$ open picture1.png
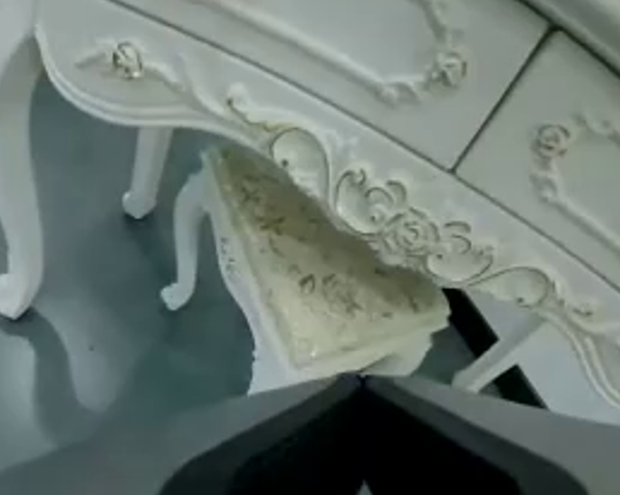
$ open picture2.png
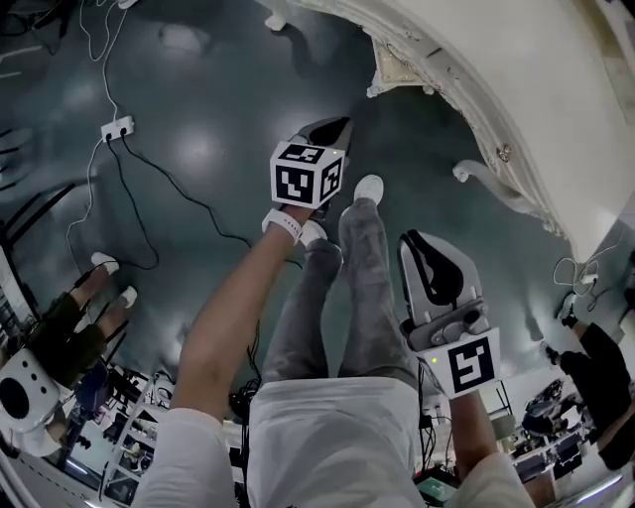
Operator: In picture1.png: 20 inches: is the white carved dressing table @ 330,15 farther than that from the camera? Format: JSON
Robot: {"result": false}
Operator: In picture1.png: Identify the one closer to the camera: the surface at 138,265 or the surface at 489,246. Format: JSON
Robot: {"result": "surface at 489,246"}
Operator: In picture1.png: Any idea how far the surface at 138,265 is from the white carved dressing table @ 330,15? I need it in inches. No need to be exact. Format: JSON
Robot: {"result_in": 27}
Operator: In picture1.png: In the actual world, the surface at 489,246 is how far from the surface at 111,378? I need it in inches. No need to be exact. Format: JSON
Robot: {"result_in": 25}
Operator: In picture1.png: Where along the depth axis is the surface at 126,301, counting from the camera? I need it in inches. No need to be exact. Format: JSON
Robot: {"result_in": 28}
